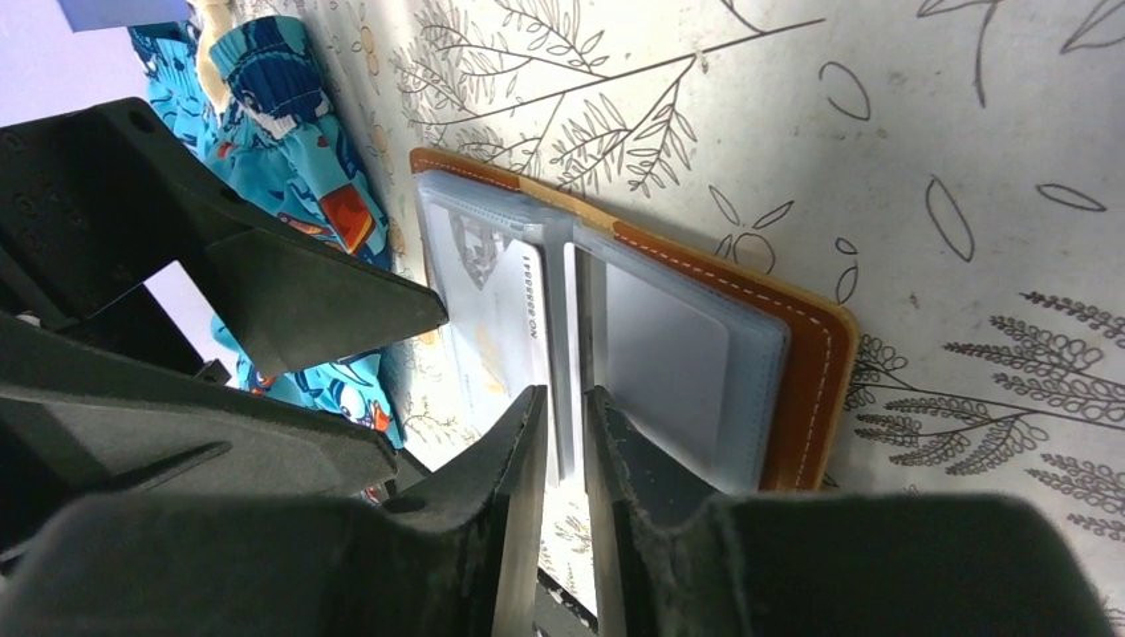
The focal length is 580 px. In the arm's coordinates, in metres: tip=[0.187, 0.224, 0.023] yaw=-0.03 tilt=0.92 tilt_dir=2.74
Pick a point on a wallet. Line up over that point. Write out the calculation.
Wallet: at (588, 304)
Where the gripper would land: (596, 378)
Gap right in the image ≈ -0.005 m
Gap up in the image ≈ 0.021 m
Image right, in the arm's axes = (cos(yaw), sin(yaw)) = (cos(-0.03), sin(-0.03)) = (1.000, -0.030)
Image up, in the arm's axes = (-sin(yaw), cos(yaw)) = (0.030, 1.000)
Move = gap right · image right + gap up · image up = -0.005 · (1.000, -0.030) + 0.021 · (0.030, 1.000) = (-0.004, 0.021) m
Goal = tip + move = (0.187, 0.224) + (-0.004, 0.021) = (0.183, 0.245) m
Distance to move = √((-0.004)² + 0.021²) = 0.021 m
Lined up before the move (within 0.02 m)? 0.021 ≥ 0.02, so no
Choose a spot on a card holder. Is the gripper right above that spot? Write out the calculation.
Card holder: at (817, 354)
Where the gripper would land: (596, 378)
Gap right in the image ≈ 0.054 m
Gap up in the image ≈ 0.037 m
Image right, in the arm's axes = (cos(yaw), sin(yaw)) = (cos(-0.03), sin(-0.03)) = (1.000, -0.030)
Image up, in the arm's axes = (-sin(yaw), cos(yaw)) = (0.030, 1.000)
Move = gap right · image right + gap up · image up = 0.054 · (1.000, -0.030) + 0.037 · (0.030, 1.000) = (0.055, 0.035) m
Goal = tip + move = (0.187, 0.224) + (0.055, 0.035) = (0.242, 0.259) m
Distance to move = √(0.055² + 0.035²) = 0.065 m
Lined up (within 0.02 m)? 0.065 ≥ 0.02, so no
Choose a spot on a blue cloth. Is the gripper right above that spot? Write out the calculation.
Blue cloth: at (287, 186)
Where the gripper would land: (596, 378)
Gap right in the image ≈ -0.186 m
Gap up in the image ≈ 0.008 m
Image right, in the arm's axes = (cos(yaw), sin(yaw)) = (cos(-0.03), sin(-0.03)) = (1.000, -0.030)
Image up, in the arm's axes = (-sin(yaw), cos(yaw)) = (0.030, 1.000)
Move = gap right · image right + gap up · image up = -0.186 · (1.000, -0.030) + 0.008 · (0.030, 1.000) = (-0.186, 0.014) m
Goal = tip + move = (0.187, 0.224) + (-0.186, 0.014) = (0.001, 0.238) m
Distance to move = √((-0.186)² + 0.014²) = 0.187 m
Lined up (within 0.02 m)? 0.187 ≥ 0.02, so no
